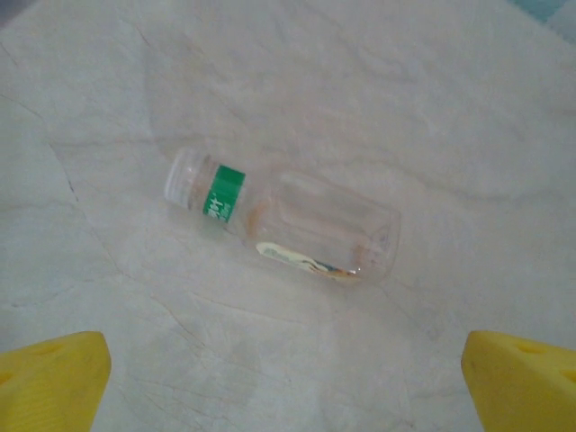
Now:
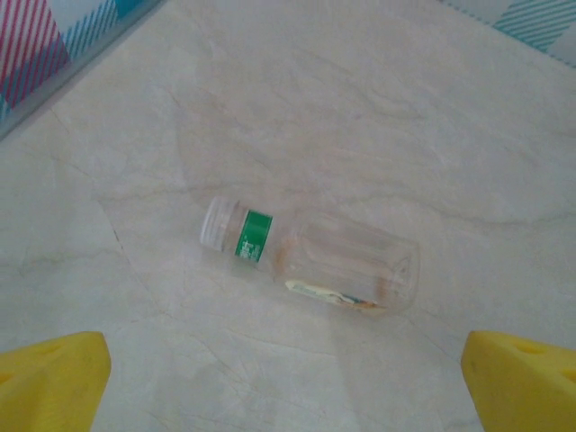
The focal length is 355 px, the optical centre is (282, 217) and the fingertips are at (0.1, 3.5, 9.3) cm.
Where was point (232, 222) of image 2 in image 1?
[200, 177]
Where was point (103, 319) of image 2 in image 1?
[53, 277]
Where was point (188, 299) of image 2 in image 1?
[150, 259]
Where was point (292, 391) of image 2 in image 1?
[258, 359]
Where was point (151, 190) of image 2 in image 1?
[113, 137]
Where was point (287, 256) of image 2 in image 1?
[259, 218]
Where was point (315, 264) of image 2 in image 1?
[289, 227]
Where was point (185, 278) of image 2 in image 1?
[148, 236]
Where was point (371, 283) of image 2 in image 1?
[347, 251]
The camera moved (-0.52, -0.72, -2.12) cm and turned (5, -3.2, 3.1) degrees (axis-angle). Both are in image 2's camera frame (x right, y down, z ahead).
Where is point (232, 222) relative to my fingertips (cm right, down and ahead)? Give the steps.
Same point in image 1: (200, 177)
Lens distortion: small
Corrected for the turn = (200, 177) rotated by (-5, 3.2, -3.1) degrees = (220, 212)
Disparity in x = 220 - 232 = -12 px
Pixels from centre = 220 - 282 = -62 px
Depth = (focal length · move right - pixels from centre · move ahead) / disparity = (355 · (-0.52) - (-62) · (-2.12)) / (-12) = (-184.6 - 131.44) / (-12) = -316.04 / (-12) = 26.3 cm
Right of the camera = (x - centre x) · depth / focal length = (232 - 282) · 26.3 / 355 = -3.7 cm
Down from the camera = (y - centre y) · depth / focal length = (222 - 217) · 26.3 / 355 = 0.4 cm
Offset = (right, down, depth) - fingertips = (-3.7, 0.4, 26.3) - (0.1, 3.5, 9.3) = (-3.8, -3.1, 17.0) cm
Would the fingertips close on that exact spot? no
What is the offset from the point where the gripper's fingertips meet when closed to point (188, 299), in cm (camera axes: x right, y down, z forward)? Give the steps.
Same point in image 1: (150, 259)
Lens distortion: small, but the parallax is too slight for a reliable depth
Depth ≈ 27.1 cm
Right of the camera = (x - centre x) · depth / focal length = (188 - 282) · 27.1 / 355 = -7.2 cm
Down from the camera = (y - centre y) · depth / focal length = (299 - 217) · 27.1 / 355 = 6.3 cm
Offset = (right, down, depth) - fingertips = (-7.2, 6.3, 27.1) - (0.1, 3.5, 9.3) = (-7.3, 2.8, 17.8) cm
Would the fingertips close on that exact spot? no
